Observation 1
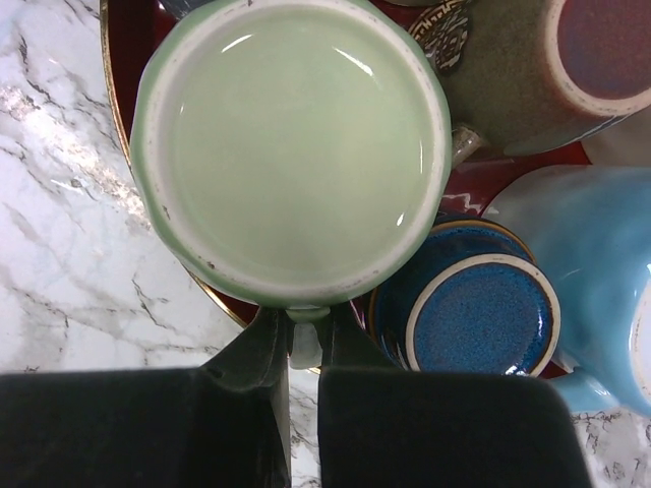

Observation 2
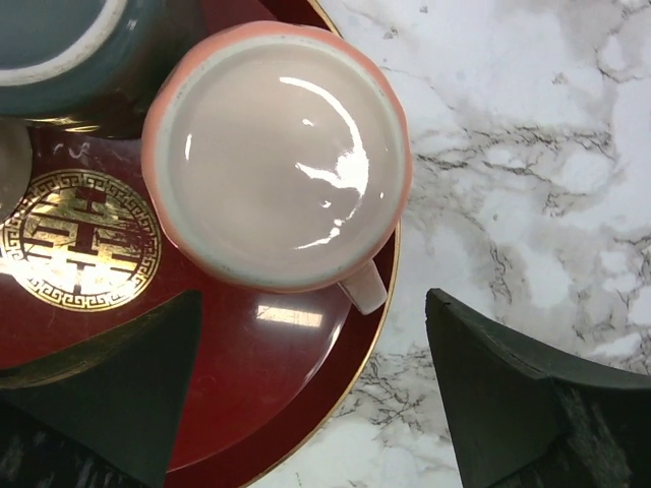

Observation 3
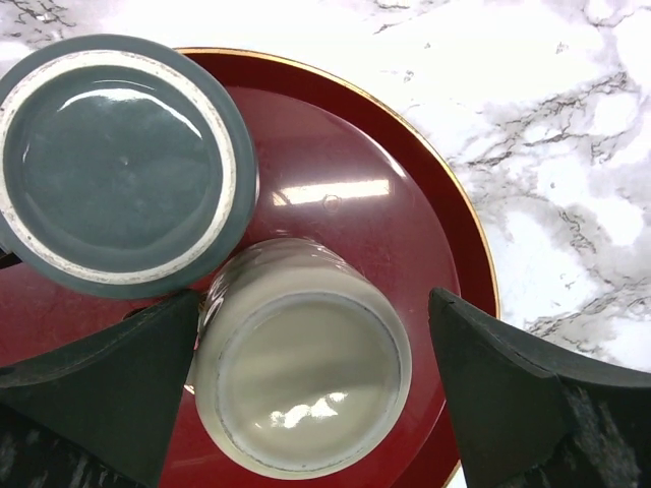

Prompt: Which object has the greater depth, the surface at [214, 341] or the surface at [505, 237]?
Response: surface at [505, 237]

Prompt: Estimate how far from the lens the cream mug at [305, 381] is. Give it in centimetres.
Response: 13.6

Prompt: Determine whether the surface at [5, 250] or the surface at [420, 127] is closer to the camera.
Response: surface at [5, 250]

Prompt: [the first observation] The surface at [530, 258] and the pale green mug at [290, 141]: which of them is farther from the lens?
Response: surface at [530, 258]

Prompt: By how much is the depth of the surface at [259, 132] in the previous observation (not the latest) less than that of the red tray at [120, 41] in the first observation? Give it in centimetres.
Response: 4.0

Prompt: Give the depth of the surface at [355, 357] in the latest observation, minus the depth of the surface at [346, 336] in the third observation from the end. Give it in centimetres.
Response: 4.1

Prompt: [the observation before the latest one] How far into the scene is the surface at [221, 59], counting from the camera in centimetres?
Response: 10.3

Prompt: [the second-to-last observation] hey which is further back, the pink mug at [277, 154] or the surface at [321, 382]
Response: surface at [321, 382]

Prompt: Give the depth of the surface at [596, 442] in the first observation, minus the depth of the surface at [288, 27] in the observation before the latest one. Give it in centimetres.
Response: -7.7

